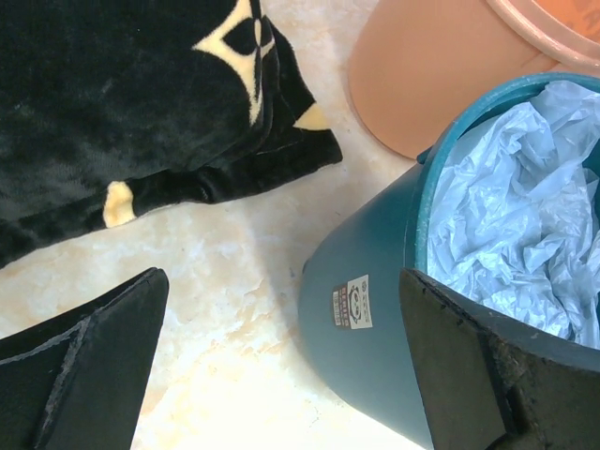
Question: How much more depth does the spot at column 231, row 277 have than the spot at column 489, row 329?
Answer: 332 mm

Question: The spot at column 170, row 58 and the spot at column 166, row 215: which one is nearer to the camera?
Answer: the spot at column 170, row 58

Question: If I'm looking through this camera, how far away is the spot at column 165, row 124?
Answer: 336 mm

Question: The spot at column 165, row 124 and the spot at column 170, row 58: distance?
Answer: 56 mm

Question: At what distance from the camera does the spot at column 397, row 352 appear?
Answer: 228 mm

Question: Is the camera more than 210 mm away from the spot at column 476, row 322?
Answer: no

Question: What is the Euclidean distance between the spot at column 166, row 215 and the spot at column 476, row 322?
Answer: 371 mm

